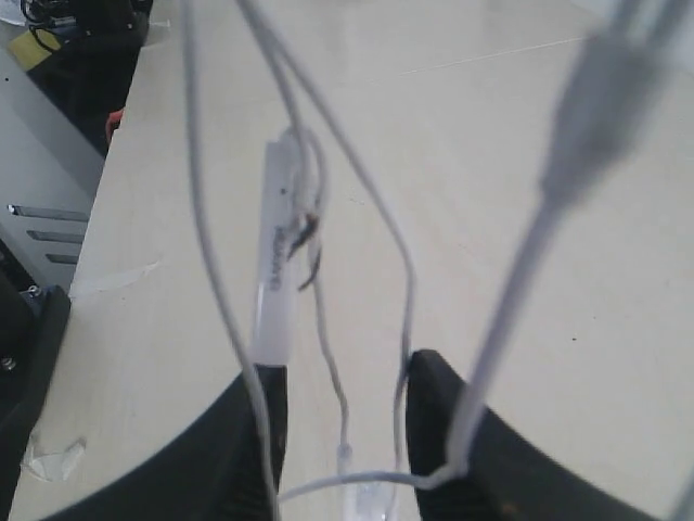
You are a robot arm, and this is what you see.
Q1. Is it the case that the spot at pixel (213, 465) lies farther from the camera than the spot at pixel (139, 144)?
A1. no

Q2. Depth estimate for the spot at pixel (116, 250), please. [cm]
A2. 52.5

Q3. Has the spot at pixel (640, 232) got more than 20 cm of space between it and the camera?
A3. yes

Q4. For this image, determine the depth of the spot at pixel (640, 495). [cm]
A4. 30.0

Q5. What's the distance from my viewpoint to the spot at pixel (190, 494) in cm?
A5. 6.5

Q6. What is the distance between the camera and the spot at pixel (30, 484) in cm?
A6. 34.5

